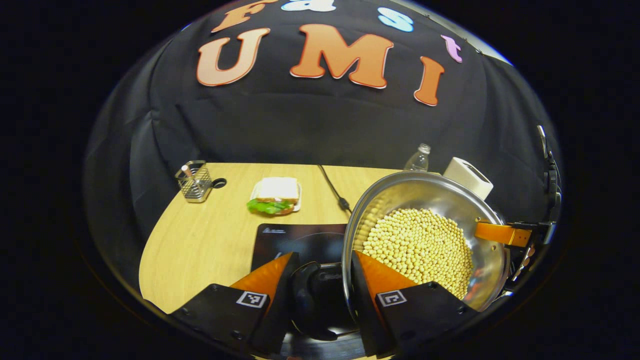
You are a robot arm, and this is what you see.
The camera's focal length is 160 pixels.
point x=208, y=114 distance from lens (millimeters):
438
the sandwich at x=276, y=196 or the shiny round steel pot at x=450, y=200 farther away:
sandwich
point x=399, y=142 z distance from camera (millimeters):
610
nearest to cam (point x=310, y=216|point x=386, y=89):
point x=310, y=216
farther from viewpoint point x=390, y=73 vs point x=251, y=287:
point x=390, y=73
